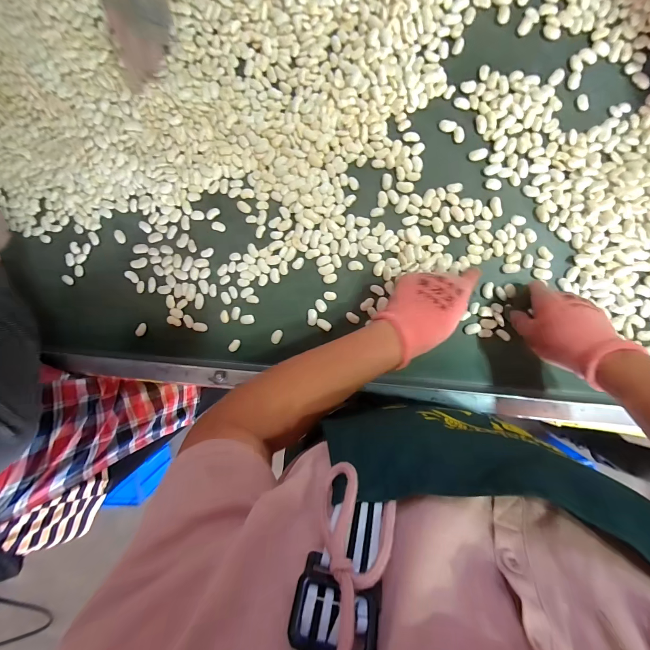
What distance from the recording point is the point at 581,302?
0.352 metres

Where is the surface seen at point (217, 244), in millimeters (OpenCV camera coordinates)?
(-164, -122, 477)

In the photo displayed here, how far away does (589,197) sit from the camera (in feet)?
1.334

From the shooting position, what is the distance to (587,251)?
0.413m

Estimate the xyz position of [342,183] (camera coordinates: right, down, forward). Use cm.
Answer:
(2.5, -20.2, 44.9)

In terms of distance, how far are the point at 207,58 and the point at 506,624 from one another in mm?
670

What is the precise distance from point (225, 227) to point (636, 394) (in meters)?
0.524

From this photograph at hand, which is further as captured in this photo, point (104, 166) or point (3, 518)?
point (104, 166)

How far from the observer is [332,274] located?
0.458 meters

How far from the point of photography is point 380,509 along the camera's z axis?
19.3 centimetres

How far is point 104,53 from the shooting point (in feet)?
1.547

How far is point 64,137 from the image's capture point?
0.489m

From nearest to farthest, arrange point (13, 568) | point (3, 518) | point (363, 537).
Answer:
point (363, 537), point (3, 518), point (13, 568)

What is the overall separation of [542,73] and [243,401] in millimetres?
549

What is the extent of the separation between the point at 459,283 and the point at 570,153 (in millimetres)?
245

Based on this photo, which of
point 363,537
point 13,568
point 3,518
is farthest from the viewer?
point 13,568

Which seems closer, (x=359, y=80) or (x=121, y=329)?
(x=359, y=80)

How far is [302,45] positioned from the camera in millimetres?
438

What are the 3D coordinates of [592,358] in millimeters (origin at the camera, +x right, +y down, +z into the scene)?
(269, 34, 316)

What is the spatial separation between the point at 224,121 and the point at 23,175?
34.6 centimetres

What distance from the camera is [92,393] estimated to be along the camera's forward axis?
50.2 centimetres

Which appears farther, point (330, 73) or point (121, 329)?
point (121, 329)

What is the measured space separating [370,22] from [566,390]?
1.842 feet
